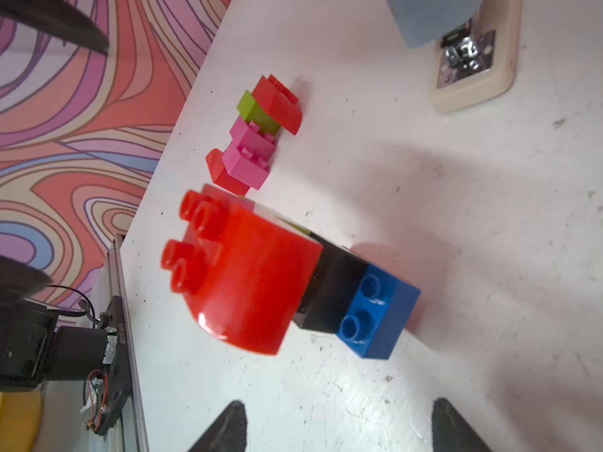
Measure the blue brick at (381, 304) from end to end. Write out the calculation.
Real size ≈ 3.1 cm
Edges: (358, 355), (395, 277)
Apparent size = √((395 - 358)² + (355 - 277)²) = 86 px
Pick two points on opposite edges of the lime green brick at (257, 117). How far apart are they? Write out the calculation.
Real size ≈ 4.5 cm
Edges: (241, 99), (273, 135)
Apparent size = √((273 - 241)² + (135 - 99)²) = 48 px
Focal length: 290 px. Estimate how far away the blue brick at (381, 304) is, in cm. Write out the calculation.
Distance from the camera = focal length · real size / apparent size = 290 · 3.1 / 86 = 10.5 cm
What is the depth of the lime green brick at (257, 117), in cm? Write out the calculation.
Distance from the camera = focal length · real size / apparent size = 290 · 4.5 / 48 = 27.2 cm
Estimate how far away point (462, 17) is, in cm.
11.4
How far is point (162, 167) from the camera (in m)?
0.53
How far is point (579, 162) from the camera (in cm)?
11.4
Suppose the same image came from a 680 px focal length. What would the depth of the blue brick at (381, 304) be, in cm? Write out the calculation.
Distance from the camera = focal length · real size / apparent size = 680 · 3.1 / 86 = 24.5 cm
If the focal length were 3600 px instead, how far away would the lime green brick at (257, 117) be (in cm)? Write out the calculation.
Distance from the camera = focal length · real size / apparent size = 3600 · 4.5 / 48 = 337.5 cm
